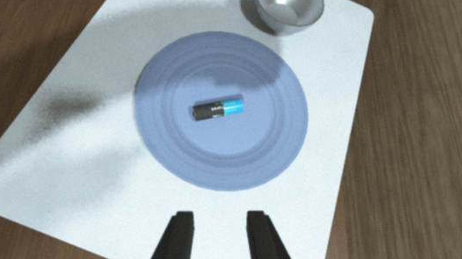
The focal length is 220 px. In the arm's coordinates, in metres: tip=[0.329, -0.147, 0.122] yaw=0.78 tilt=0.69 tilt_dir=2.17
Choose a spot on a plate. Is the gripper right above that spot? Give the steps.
Plate: pixel (228, 138)
Spot straight below the gripper: (197, 212)
Gap right in the picture ≈ 0.042 m
Gap up in the picture ≈ 0.101 m
Picture right, in the arm's axes = (cos(yaw), sin(yaw)) = (cos(0.78), sin(0.78)) = (0.711, 0.703)
Picture up, in the arm's axes = (-sin(yaw), cos(yaw)) = (-0.703, 0.711)
Move = gap right × picture right + gap up × picture up = 0.042 × (0.711, 0.703) + 0.101 × (-0.703, 0.711) = (-0.041, 0.101) m
New position = tip + move = (0.329, -0.147) + (-0.041, 0.101) = (0.288, -0.046) m
Length of the move = √((-0.041)² + 0.101²) = 0.109 m
Lined up (within 0.02 m)? 0.109 ≥ 0.02, so no
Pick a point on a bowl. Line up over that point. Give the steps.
Bowl: pixel (288, 1)
Spot straight below the gripper: (197, 212)
Gap right in the picture ≈ 0.158 m
Gap up in the picture ≈ 0.367 m
Picture right, in the arm's axes = (cos(yaw), sin(yaw)) = (cos(0.78), sin(0.78)) = (0.711, 0.703)
Picture up, in the arm's axes = (-sin(yaw), cos(yaw)) = (-0.703, 0.711)
Move = gap right × picture right + gap up × picture up = 0.158 × (0.711, 0.703) + 0.367 × (-0.703, 0.711) = (-0.146, 0.372) m
New position = tip + move = (0.329, -0.147) + (-0.146, 0.372) = (0.183, 0.225) m
Length of the move = √((-0.146)² + 0.372²) = 0.400 m
Lined up before the move (within 0.02 m)? 0.400 ≥ 0.02, so no
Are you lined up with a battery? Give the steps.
Battery: pixel (217, 109)
Spot straight below the gripper: (197, 212)
Gap right in the picture ≈ 0.024 m
Gap up in the picture ≈ 0.135 m
Picture right, in the arm's axes = (cos(yaw), sin(yaw)) = (cos(0.78), sin(0.78)) = (0.711, 0.703)
Picture up, in the arm's axes = (-sin(yaw), cos(yaw)) = (-0.703, 0.711)
Move = gap right × picture right + gap up × picture up = 0.024 × (0.711, 0.703) + 0.135 × (-0.703, 0.711) = (-0.078, 0.113) m
New position = tip + move = (0.329, -0.147) + (-0.078, 0.113) = (0.251, -0.034) m
Length of the move = √((-0.078)² + 0.113²) = 0.137 m
Lined up (within 0.02 m)? 0.137 ≥ 0.02, so no
